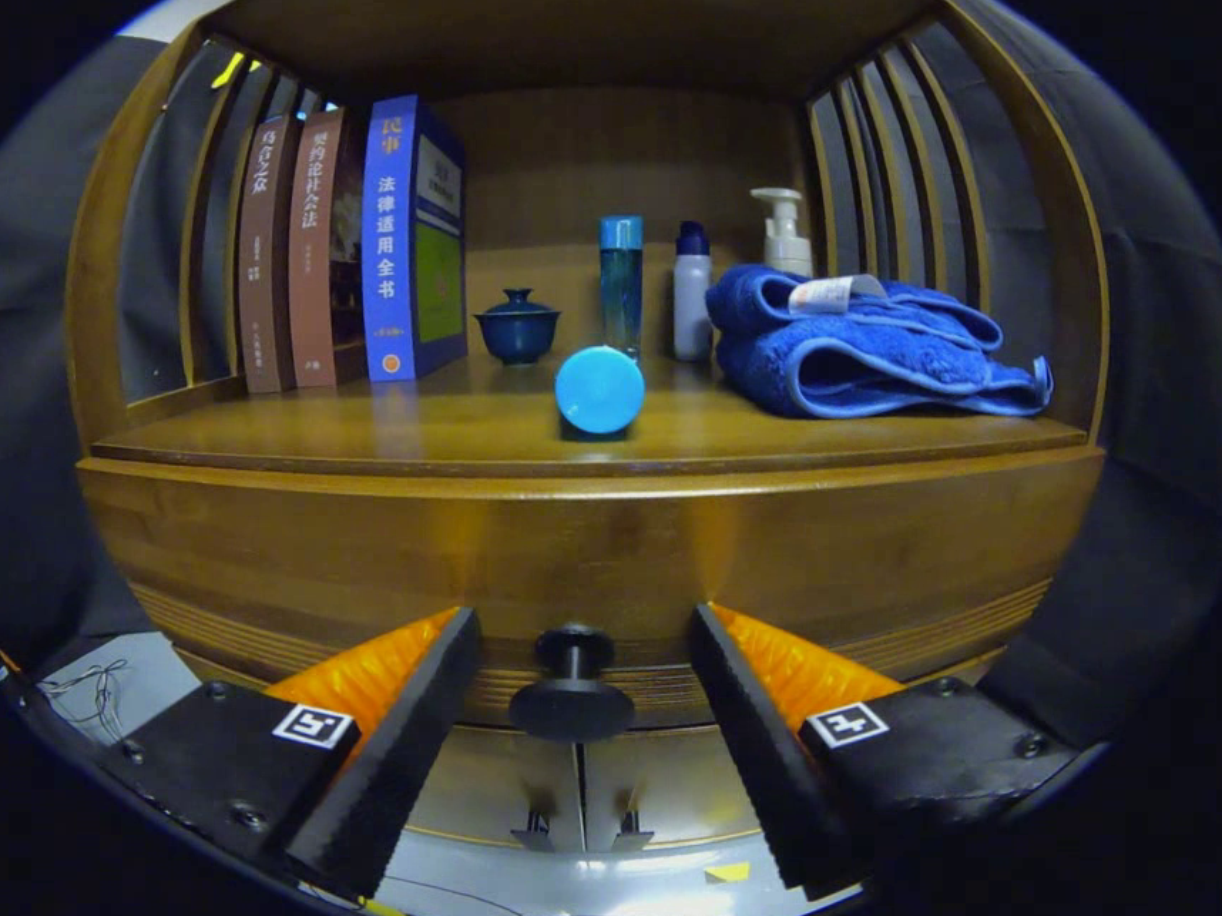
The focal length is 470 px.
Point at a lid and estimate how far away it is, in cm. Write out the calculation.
Position in the image: (600, 386)
Opposite edges: (556, 390), (644, 390)
Size in the image = 644 − 556 = 88 px
True size ≈ 3.2 cm
Depth = focal length × true size ÷ size in the image = 470 × 3.2 ÷ 88 = 17.1 cm
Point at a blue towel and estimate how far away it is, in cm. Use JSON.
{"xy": [745, 301], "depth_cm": 21.2}
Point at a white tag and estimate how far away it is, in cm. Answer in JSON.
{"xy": [822, 297], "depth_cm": 19.1}
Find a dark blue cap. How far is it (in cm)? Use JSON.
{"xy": [695, 247], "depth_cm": 36.9}
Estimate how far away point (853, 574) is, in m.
0.137
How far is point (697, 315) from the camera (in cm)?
38.3
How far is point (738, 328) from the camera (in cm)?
23.3
